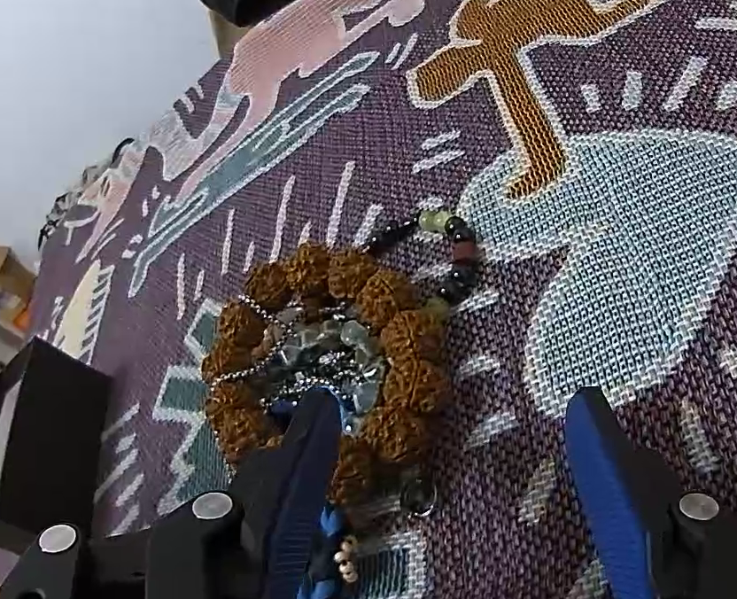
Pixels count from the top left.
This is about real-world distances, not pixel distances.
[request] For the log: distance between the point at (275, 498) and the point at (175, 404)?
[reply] 7.7 inches
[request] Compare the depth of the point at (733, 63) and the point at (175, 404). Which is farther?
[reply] the point at (175, 404)
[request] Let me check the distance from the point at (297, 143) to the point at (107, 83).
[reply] 69.2 inches
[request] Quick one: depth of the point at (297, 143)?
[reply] 12.6 inches
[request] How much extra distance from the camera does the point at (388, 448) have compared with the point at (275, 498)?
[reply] 2.2 inches
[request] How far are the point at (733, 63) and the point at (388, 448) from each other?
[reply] 7.1 inches
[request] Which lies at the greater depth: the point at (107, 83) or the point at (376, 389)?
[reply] the point at (107, 83)
